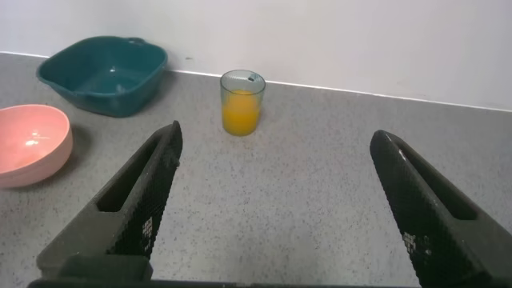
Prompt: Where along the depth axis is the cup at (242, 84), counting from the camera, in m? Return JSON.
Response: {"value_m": 0.527}

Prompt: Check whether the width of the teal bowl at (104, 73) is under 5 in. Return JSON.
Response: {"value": false}

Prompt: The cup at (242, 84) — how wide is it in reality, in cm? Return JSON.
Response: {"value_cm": 7.3}

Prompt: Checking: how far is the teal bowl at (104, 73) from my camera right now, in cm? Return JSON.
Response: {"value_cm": 61.8}

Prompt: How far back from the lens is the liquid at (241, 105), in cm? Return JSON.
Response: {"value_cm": 47.4}

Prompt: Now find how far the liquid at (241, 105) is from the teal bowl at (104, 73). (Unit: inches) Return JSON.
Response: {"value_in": 14.9}

